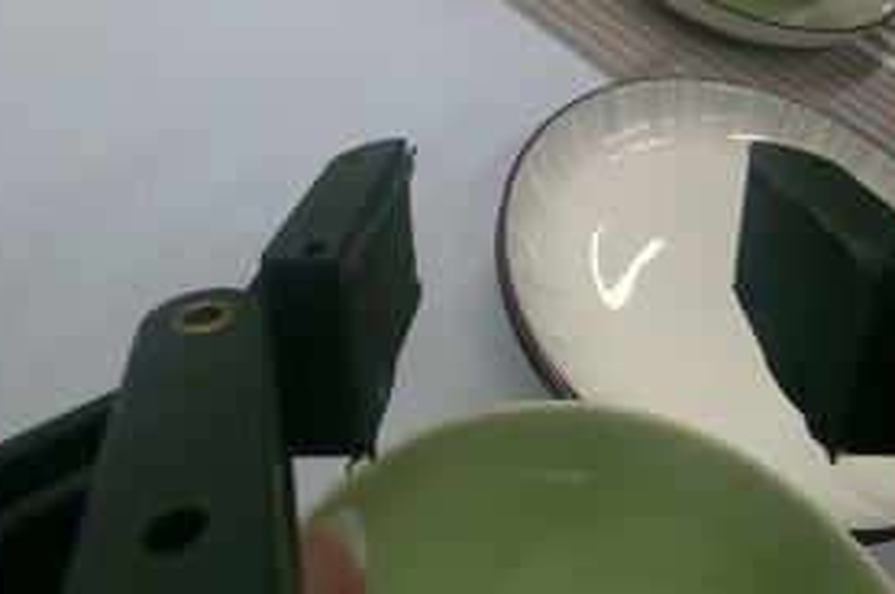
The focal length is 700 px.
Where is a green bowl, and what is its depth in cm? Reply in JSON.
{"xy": [592, 505], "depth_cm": 14.7}
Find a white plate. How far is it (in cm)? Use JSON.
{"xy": [625, 159], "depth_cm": 28.5}
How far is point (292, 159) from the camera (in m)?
0.280
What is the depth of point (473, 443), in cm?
13.4
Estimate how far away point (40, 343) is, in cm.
21.6
